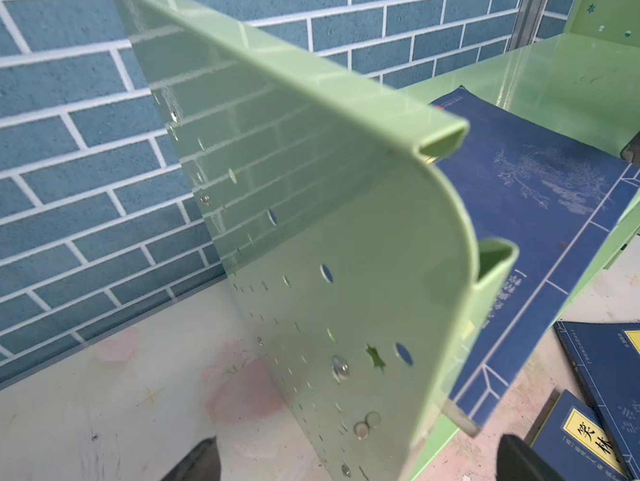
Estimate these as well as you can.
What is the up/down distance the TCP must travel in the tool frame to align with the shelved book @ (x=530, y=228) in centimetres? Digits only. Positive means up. 3.5
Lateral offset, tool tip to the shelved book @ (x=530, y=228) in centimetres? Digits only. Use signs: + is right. 8.2
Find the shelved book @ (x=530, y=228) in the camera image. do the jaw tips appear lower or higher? lower
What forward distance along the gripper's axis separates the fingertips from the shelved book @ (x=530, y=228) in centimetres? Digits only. 7.7
